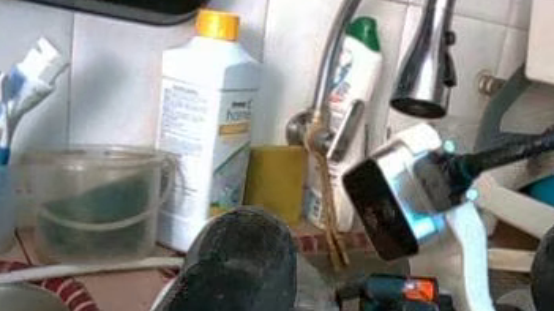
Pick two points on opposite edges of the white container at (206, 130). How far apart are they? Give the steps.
Physical size ≈ 8.7 cm
Opposite edges: (157, 127), (250, 134)
Size in the image = √((250 − 157)² + (134 − 127)²) = 93 px
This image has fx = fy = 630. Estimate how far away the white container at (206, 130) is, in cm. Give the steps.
Distance from the camera = focal length × physical size / size in the image = 630 × 8.7 / 93 = 58.9 cm
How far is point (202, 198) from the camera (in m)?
0.59
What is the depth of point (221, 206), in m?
0.61
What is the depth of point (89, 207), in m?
0.51
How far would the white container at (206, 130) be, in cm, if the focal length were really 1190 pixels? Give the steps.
Distance from the camera = focal length × physical size / size in the image = 1190 × 8.7 / 93 = 111.3 cm
